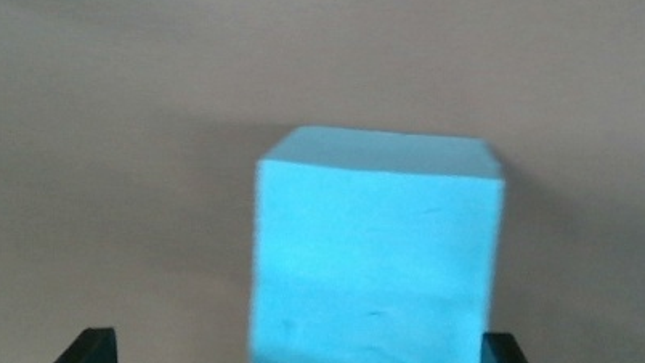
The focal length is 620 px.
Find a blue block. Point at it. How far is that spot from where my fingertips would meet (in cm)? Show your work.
Where the fingertips would meet: at (304, 346), depth ~ 16.4 cm
Blue block: at (376, 222), depth ~ 15.8 cm
Forward = object depth - fingertip depth = 15.8 - 16.4 = -0.6 cm
Right of the fingertips ~ 1.9 cm
Down from the fingertips ~ -3.4 cm
Straight-line distance = sqrt(forward**2 + right**2 + down**2) = sqrt((-0.6)**2 + 1.9**2 + (-3.4)**2) = 3.9 cm
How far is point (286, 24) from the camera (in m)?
0.212
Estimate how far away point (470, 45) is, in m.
0.207
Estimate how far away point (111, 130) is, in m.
0.225
